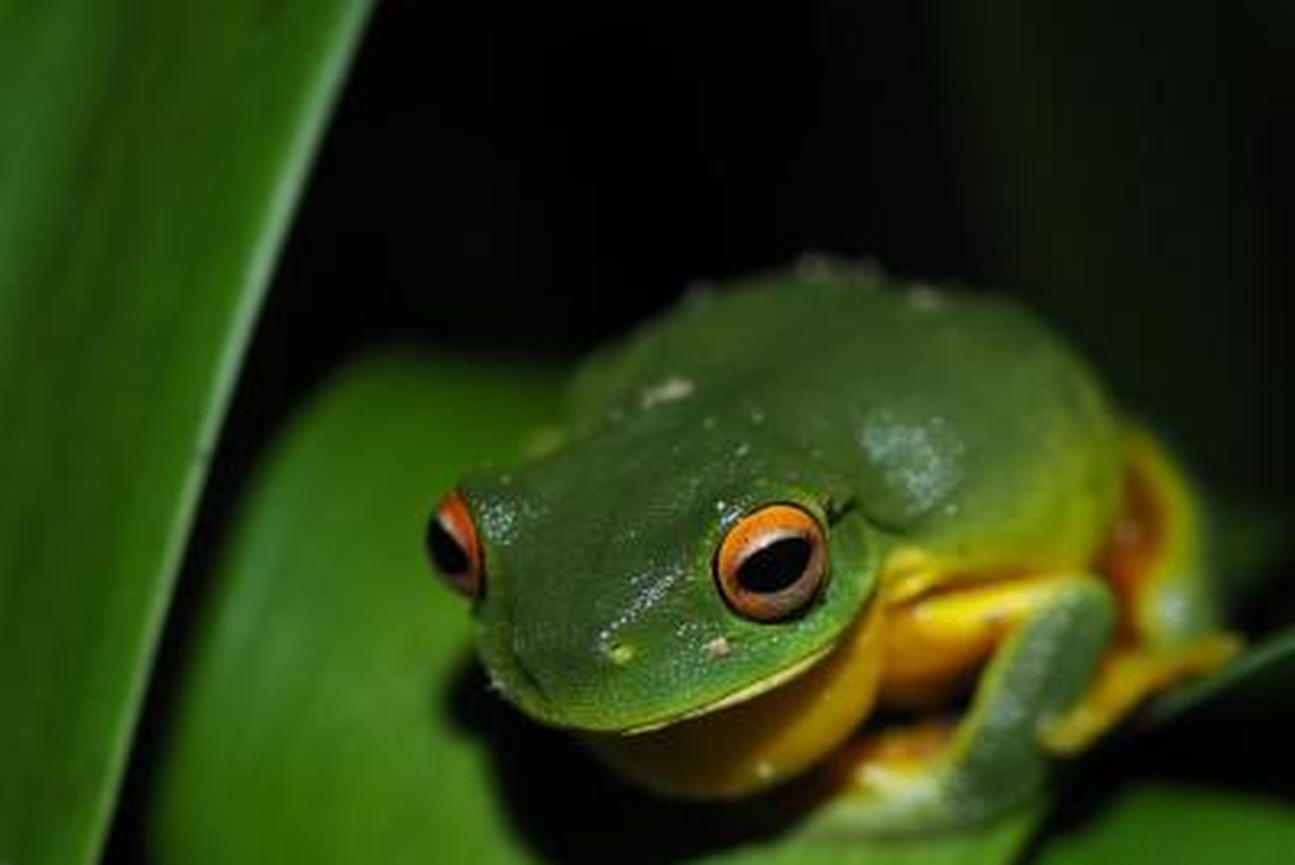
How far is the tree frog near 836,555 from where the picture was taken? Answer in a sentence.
The camera is separated from the tree frog near 836,555 by 10.9 cm.
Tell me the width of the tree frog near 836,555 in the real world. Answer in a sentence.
The breadth of the tree frog near 836,555 is about 2.5 cm.
